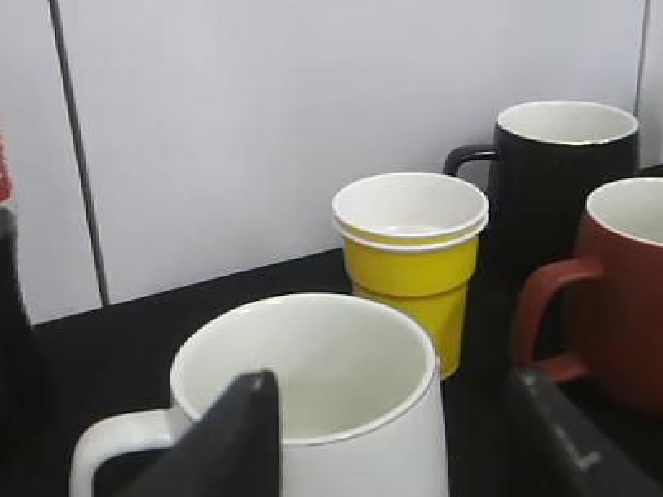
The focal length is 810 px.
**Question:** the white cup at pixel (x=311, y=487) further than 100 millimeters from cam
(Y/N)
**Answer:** Y.

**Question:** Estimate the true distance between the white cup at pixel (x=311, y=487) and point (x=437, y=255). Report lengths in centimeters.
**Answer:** Approximately 15.9 centimeters.

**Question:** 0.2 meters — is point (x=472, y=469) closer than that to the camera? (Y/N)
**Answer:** N.

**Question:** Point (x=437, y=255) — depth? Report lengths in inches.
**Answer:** About 14.1 inches from the camera.

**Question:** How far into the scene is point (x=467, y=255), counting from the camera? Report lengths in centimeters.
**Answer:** Roughly 36.8 centimeters from the viewpoint.

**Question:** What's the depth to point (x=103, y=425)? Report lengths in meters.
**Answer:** Roughly 0.247 meters from the viewpoint.

